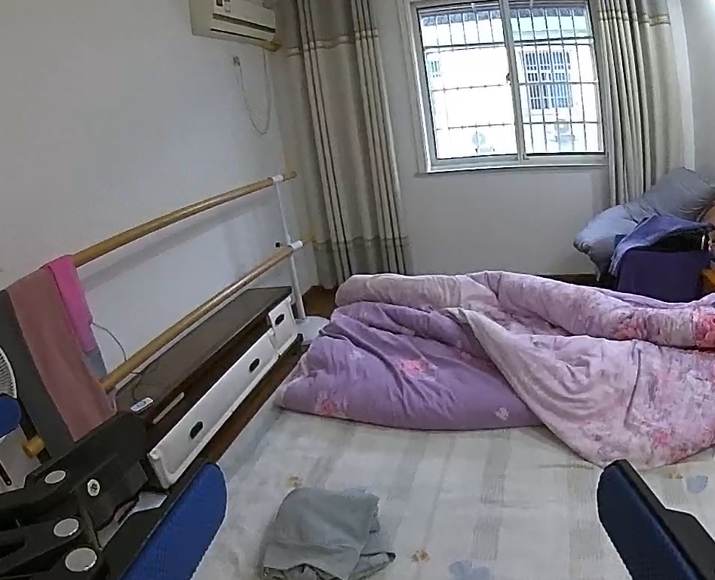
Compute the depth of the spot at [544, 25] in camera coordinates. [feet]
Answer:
9.5
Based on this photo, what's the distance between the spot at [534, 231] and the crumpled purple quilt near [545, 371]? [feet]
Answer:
7.7
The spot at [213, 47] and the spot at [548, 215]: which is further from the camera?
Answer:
spot at [548, 215]
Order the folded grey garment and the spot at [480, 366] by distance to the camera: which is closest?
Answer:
folded grey garment
